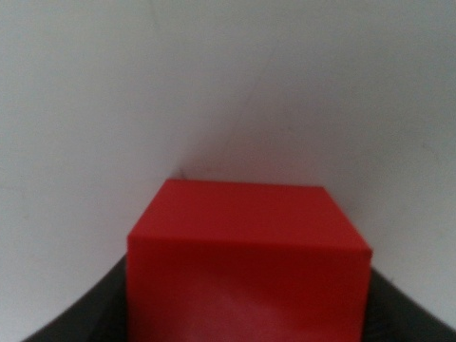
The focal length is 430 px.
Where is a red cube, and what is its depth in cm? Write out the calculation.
Position in the image: (250, 253)
Edges: (127, 260), (370, 260)
Size in pixels = 370 − 127 = 243 px
Actual size ≈ 5.2 cm
Distance from the camera = focal length × actual size / size in pixels = 430 × 5.2 / 243 = 9.2 cm
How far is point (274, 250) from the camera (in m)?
0.092
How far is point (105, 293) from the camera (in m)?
0.091
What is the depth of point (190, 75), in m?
0.137
